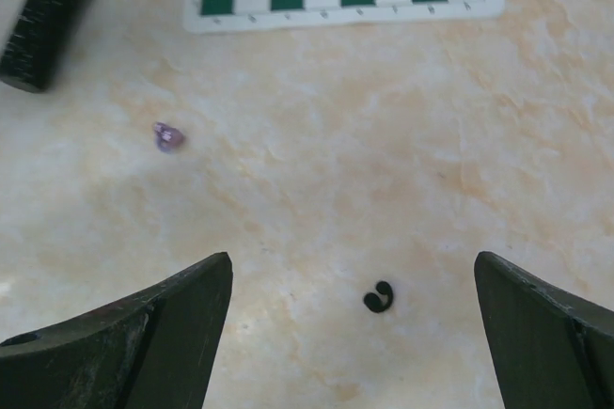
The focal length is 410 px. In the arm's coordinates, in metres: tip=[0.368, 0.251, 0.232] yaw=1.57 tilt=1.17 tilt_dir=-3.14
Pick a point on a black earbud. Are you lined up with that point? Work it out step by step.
Black earbud: pixel (373, 302)
Going straight down, the gripper lands at: (362, 302)
Gap right in the image: about 0.009 m
Gap up in the image: about 0.000 m
Image right, in the arm's axes = (cos(yaw), sin(yaw)) = (cos(1.57), sin(1.57)) = (0.001, 1.000)
Image up, in the arm's axes = (-sin(yaw), cos(yaw)) = (-1.000, 0.001)
Move = gap right * image right + gap up * image up = 0.009 * (0.001, 1.000) + 0.000 * (-1.000, 0.001) = (0.000, 0.009) m
Goal = tip + move = (0.368, 0.251) + (0.000, 0.009) = (0.368, 0.260) m
Length of the move = sqrt(0.000^2 + 0.009^2) = 0.009 m
Lined up (within 0.02 m)? 0.009 < 0.02, so yes
